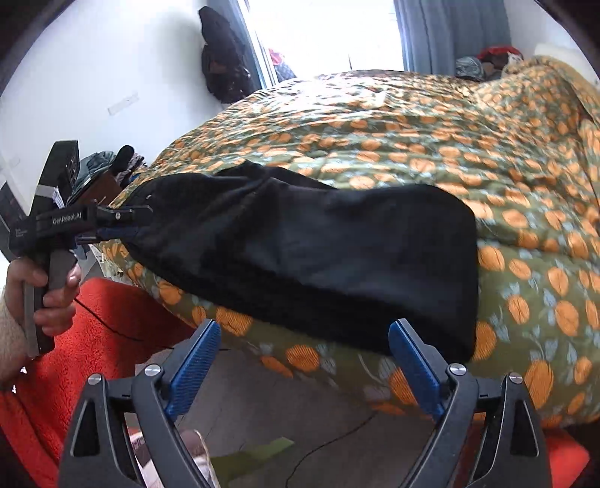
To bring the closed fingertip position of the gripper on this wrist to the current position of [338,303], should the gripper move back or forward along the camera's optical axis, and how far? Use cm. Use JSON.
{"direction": "forward", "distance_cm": 5.5}

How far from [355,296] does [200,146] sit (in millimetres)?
763

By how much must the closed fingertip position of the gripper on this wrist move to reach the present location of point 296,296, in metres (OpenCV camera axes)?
(-0.007, -0.003, 0.073)

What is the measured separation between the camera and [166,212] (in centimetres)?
35.8

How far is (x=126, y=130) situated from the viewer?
54.03 inches

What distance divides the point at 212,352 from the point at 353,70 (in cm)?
183.1

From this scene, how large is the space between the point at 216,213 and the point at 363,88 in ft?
3.253

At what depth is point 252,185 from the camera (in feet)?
1.124

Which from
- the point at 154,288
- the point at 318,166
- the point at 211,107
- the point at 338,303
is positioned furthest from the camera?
the point at 211,107

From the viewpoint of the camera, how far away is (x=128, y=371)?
0.943 feet

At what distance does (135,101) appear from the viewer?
4.356ft

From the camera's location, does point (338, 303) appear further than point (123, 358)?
No

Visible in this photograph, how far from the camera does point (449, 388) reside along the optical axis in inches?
2.51

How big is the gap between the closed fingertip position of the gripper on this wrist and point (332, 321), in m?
0.059

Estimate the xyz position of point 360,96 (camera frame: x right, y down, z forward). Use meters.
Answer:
(0.225, -0.643, 0.732)

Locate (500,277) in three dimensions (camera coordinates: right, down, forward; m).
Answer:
(0.195, 0.019, 0.166)

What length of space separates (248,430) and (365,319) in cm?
61.5

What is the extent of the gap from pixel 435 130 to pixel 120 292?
792 mm

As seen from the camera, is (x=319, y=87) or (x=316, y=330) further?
(x=319, y=87)

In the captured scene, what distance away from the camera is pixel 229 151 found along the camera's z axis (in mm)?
561

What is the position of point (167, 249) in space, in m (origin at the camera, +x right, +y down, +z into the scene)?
(-0.203, -0.013, 0.301)

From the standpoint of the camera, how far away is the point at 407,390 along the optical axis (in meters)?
0.148

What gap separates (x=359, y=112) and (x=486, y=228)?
567mm

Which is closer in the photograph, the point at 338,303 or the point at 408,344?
the point at 408,344

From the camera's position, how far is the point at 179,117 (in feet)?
6.035

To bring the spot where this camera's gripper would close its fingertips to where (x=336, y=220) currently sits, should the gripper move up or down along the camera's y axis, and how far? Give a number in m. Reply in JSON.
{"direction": "up", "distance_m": 0.076}

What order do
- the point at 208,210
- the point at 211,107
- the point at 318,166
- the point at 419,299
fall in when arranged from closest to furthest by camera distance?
the point at 419,299 < the point at 208,210 < the point at 318,166 < the point at 211,107
